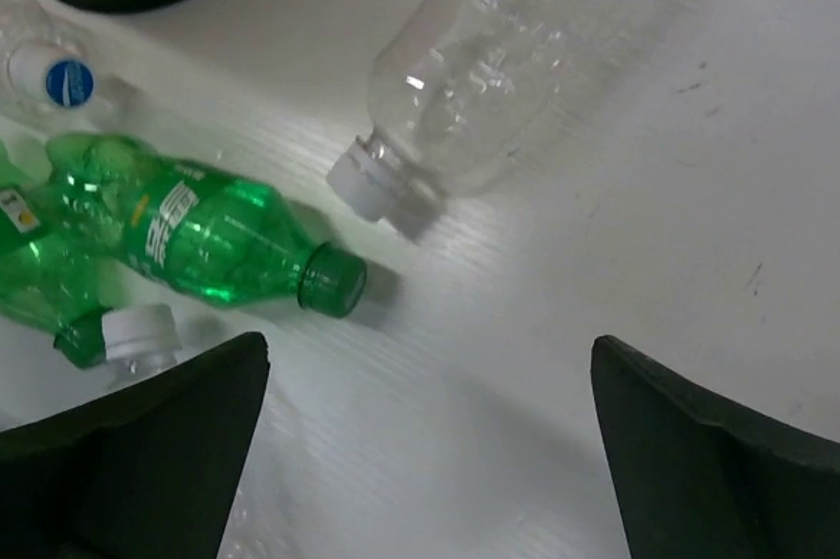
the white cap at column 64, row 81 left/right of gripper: Left
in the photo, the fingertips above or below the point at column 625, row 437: Above
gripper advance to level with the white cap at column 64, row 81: 170 millimeters
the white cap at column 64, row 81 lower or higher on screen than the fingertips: Higher
